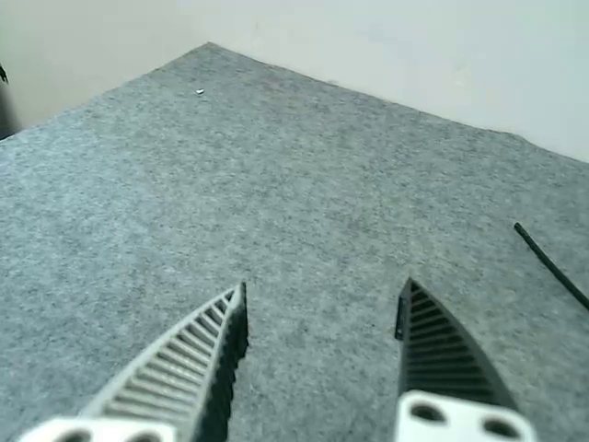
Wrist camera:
Say the depth of the surface at 304,161. No need to be exact. Answer in a sentence.
Answer: From the look of it, the surface at 304,161 is 359 millimetres from the camera.
Quick one: depth of the surface at 63,17? No need to be exact. Answer in a sentence.
Answer: In camera coordinates, the surface at 63,17 has a depth of 663 millimetres.
The surface at 279,286 and the surface at 286,162: which of them is farther from the lens? Answer in a sentence.
Answer: Out of the surface at 279,286 and the surface at 286,162, the one further from the camera is the surface at 286,162.
